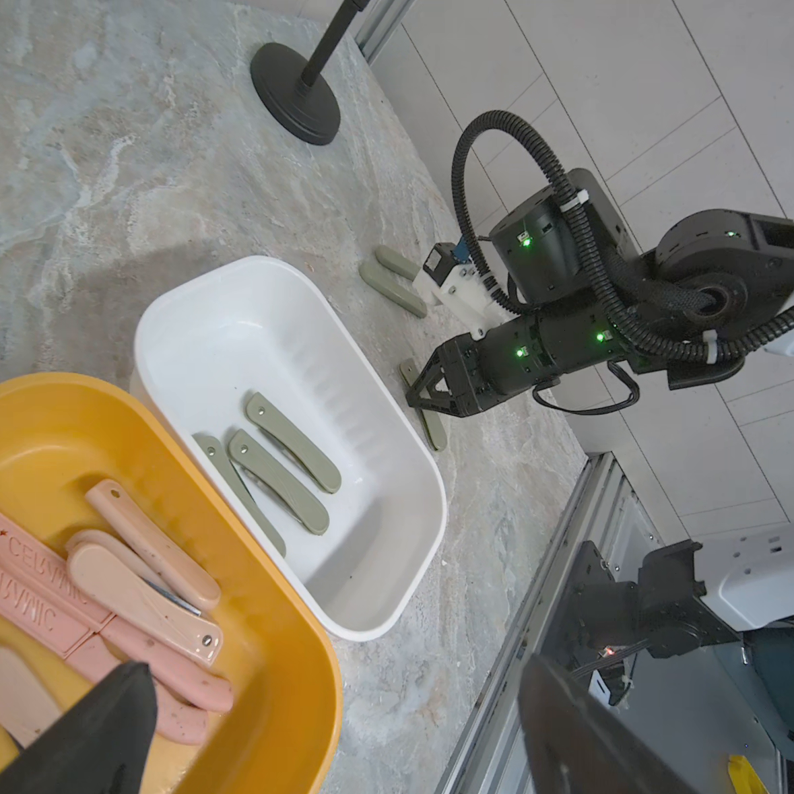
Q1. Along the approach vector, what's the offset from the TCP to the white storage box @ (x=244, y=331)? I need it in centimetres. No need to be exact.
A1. 29cm.

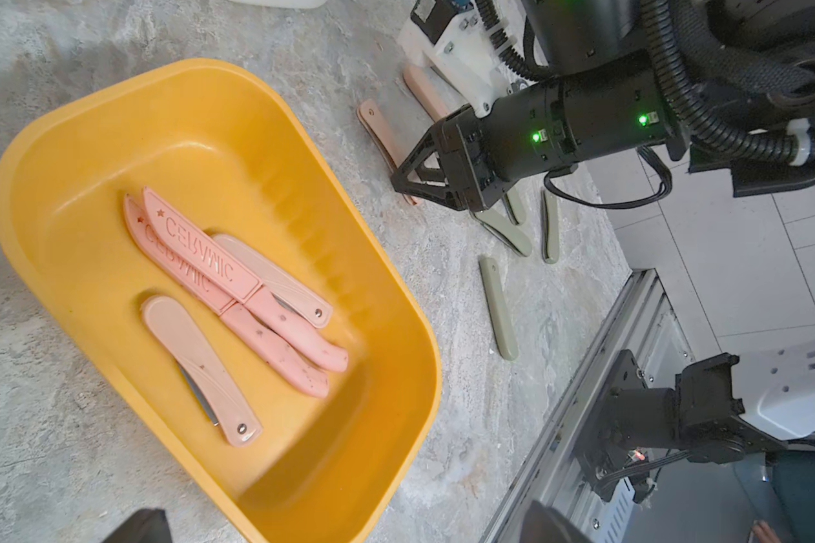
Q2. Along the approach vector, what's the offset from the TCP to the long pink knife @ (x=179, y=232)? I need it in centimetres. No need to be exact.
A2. 17cm.

